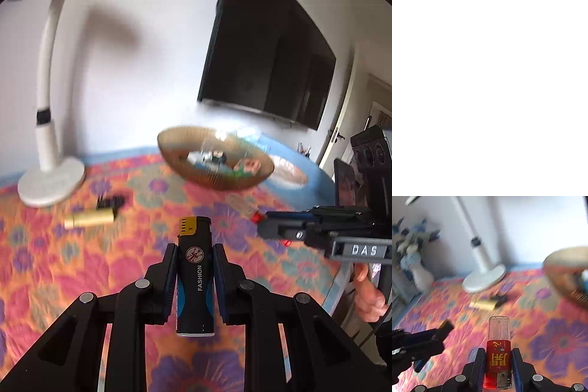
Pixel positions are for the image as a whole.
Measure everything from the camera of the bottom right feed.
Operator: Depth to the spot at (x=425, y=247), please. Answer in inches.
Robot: approx. 25 inches
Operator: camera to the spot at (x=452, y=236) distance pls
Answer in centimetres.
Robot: approx. 54 centimetres
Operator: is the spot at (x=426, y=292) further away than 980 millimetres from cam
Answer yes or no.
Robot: no
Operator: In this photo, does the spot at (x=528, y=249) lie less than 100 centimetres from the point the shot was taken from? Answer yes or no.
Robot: yes
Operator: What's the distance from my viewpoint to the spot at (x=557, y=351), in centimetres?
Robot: approx. 18 centimetres
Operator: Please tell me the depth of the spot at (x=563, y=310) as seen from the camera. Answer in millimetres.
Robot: approx. 245 millimetres
